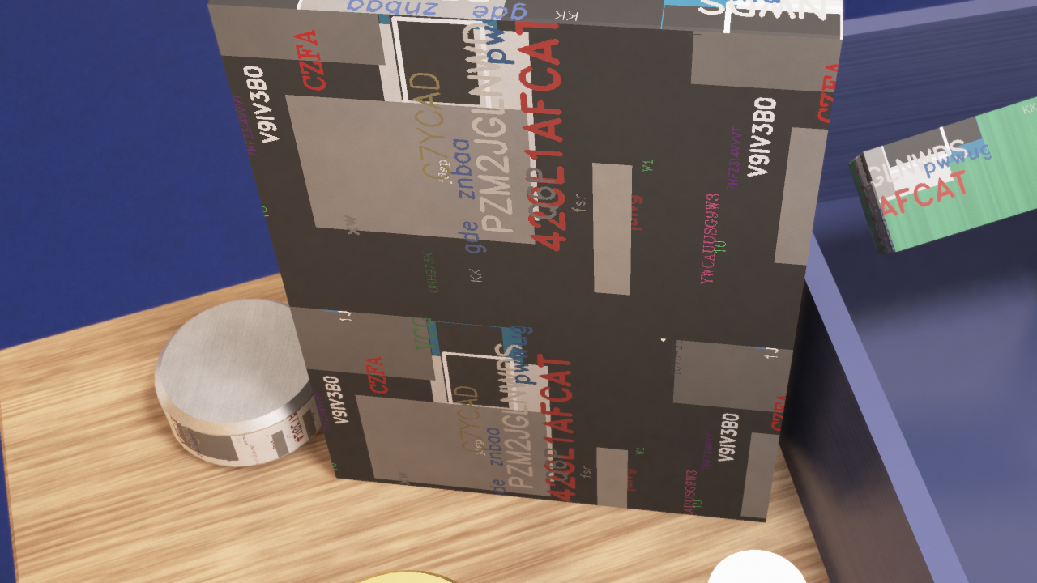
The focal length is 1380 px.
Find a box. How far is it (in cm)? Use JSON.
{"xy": [543, 233], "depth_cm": 51.2}
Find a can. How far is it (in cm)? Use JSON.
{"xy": [237, 385], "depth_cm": 66.3}
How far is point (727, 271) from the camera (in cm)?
51.2
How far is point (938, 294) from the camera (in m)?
0.719
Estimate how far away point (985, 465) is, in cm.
64.9
